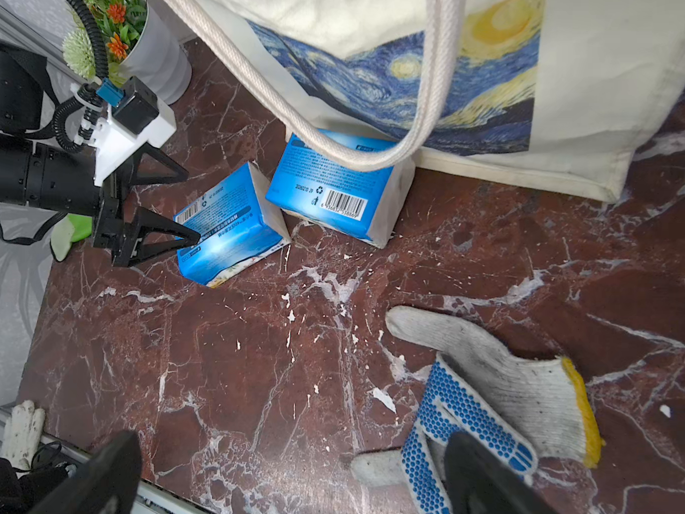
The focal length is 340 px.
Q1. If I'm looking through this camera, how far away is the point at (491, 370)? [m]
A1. ~0.318 meters

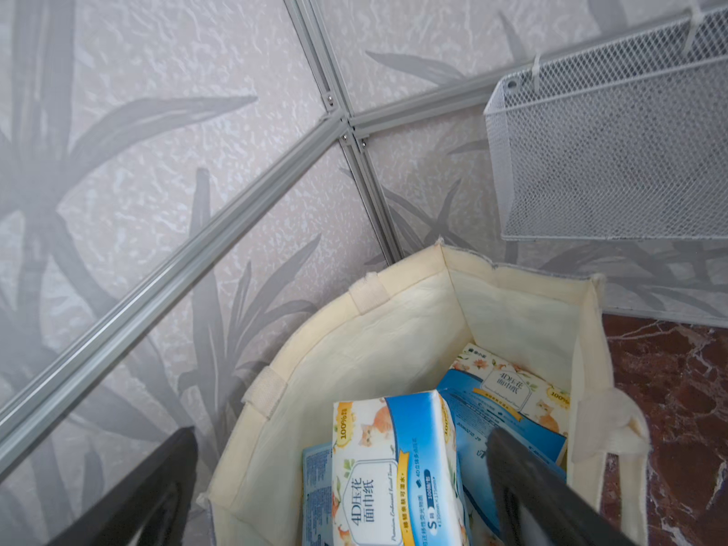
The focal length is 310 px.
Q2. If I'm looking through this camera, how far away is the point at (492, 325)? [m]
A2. ~0.366 meters

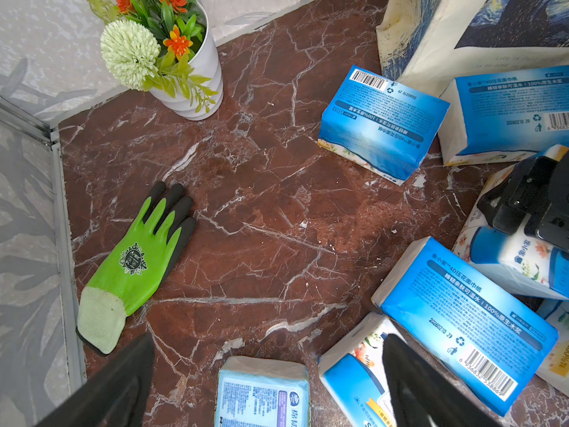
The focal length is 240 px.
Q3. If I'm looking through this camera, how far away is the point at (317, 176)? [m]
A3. ~0.368 meters

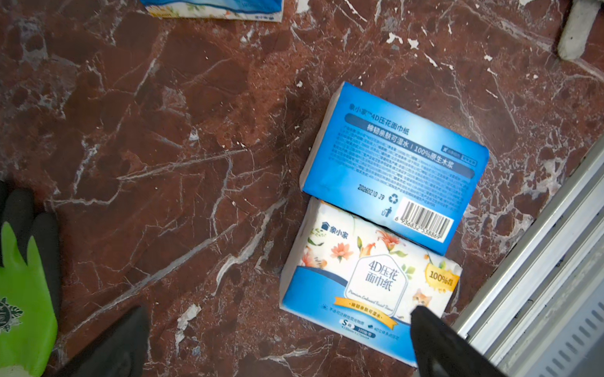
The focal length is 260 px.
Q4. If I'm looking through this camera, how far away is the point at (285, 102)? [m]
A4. ~0.270 meters

